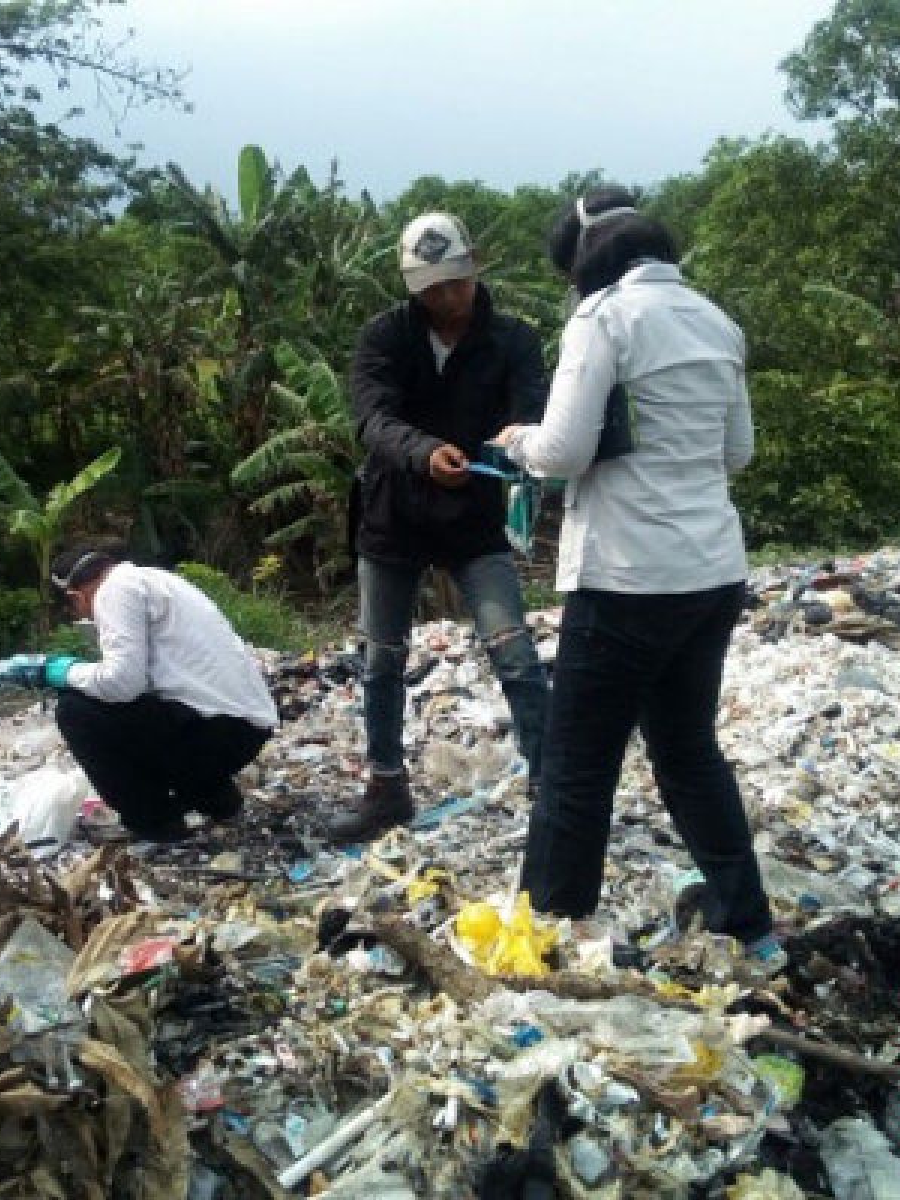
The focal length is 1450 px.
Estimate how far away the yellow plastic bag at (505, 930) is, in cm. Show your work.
Edges: (453, 935), (556, 935)
Real span: about 23.0 cm
Span in pixels = 556 - 453 = 103 px
Depth = focal length * real span / span in pixels = 1450 * 23.0 / 103 = 323.8 cm
